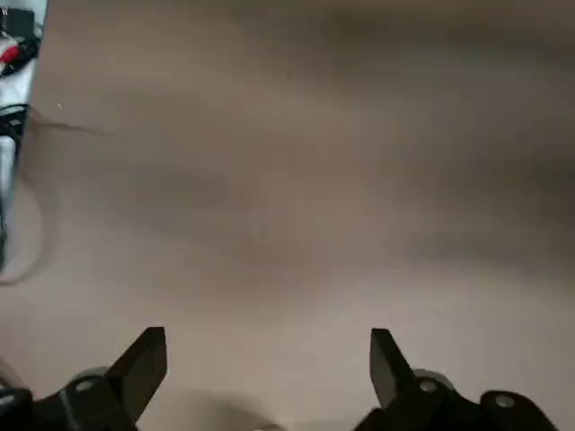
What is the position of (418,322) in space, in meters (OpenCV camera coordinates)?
(0.152, 0.120, 0.408)

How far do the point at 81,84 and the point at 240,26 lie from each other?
0.203 metres

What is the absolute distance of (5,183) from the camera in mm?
401

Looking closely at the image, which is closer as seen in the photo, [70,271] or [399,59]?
[70,271]

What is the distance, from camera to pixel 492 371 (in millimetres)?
408

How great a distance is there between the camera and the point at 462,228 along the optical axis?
0.419 meters

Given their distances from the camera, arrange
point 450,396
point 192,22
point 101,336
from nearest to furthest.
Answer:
point 450,396 → point 101,336 → point 192,22

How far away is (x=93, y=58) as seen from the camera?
0.415 meters

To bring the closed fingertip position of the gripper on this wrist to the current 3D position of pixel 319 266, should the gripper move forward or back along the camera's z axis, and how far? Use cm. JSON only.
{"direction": "forward", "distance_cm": 25.2}

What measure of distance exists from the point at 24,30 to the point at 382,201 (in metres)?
0.470

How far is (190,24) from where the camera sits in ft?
1.385

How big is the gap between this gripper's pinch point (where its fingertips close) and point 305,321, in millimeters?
257

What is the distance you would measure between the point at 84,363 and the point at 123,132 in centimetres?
26.9

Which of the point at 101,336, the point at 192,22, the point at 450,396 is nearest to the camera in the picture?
the point at 450,396

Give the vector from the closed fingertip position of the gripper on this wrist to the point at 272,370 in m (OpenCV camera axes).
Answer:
(-0.010, 0.121, 0.241)

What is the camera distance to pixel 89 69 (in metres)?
0.413

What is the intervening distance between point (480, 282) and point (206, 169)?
0.353 metres

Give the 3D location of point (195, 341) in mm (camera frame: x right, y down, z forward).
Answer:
(-107, 138, 396)

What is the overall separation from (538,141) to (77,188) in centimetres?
56.2

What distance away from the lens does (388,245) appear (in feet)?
1.357

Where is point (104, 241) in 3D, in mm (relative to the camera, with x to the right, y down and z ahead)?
(-213, 24, 401)

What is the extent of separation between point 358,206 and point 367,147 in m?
0.073

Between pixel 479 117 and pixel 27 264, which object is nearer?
pixel 27 264

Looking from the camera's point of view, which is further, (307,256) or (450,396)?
(307,256)

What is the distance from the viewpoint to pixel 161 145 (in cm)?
41.1

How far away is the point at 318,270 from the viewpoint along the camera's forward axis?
408 millimetres

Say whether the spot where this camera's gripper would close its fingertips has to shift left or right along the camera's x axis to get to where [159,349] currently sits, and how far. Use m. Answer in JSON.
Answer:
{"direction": "left", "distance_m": 0.042}
